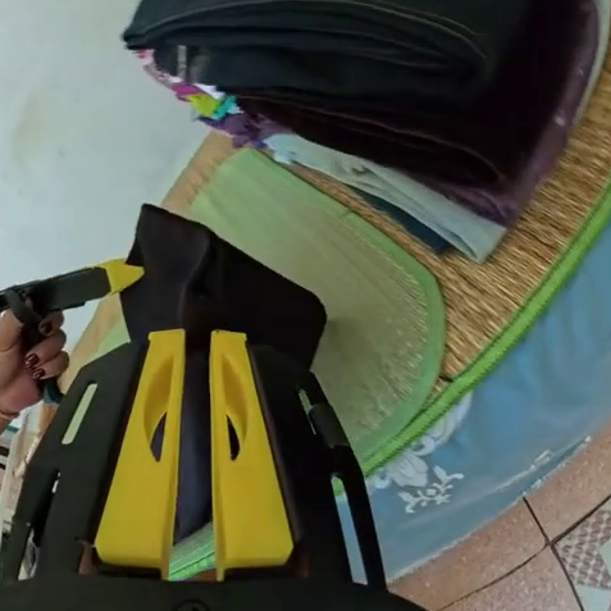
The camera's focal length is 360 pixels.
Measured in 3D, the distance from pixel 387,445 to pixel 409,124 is 249 millimetres.
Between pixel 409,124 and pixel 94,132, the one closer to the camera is pixel 409,124.
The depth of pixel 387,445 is 294 millimetres.
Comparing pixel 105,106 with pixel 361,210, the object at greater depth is pixel 105,106.
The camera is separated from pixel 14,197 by 895 millimetres.
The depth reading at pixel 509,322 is 266 millimetres.
